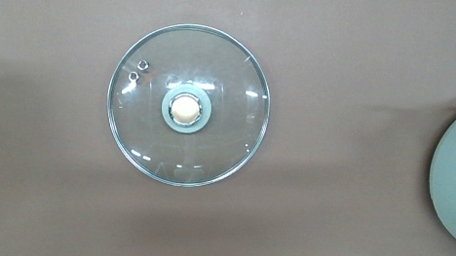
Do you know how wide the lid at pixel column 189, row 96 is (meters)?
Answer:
About 0.239 m.
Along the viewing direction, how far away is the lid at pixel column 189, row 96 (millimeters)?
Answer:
About 512 mm.
